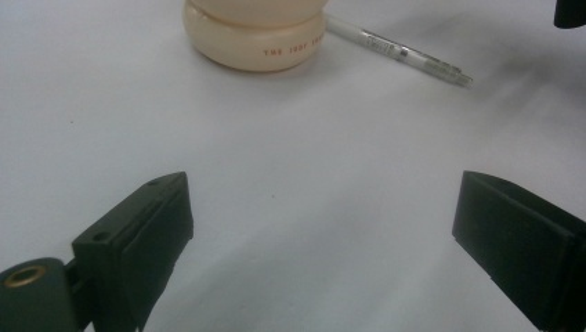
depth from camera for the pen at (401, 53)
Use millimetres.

About 241 mm.

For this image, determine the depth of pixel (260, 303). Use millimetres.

About 122 mm.

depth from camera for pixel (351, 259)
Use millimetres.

About 138 mm.

